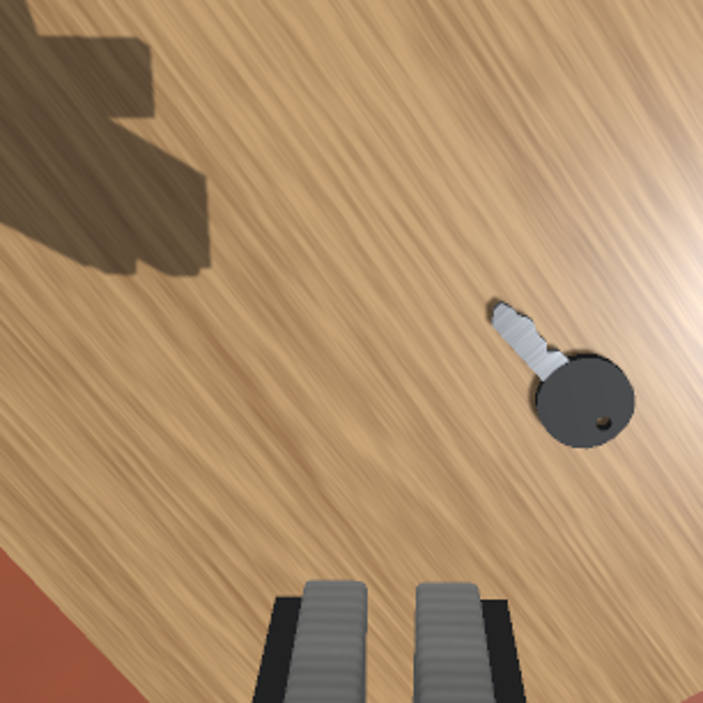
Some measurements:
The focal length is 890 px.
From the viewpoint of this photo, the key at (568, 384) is 9 inches away.
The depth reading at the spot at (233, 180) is 8 inches.
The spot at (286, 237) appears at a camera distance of 8 inches.
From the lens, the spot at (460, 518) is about 9 inches away.
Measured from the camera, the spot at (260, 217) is 8 inches away.
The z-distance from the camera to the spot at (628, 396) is 9 inches.
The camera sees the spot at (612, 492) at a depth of 9 inches.
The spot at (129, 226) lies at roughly 9 inches from the camera.
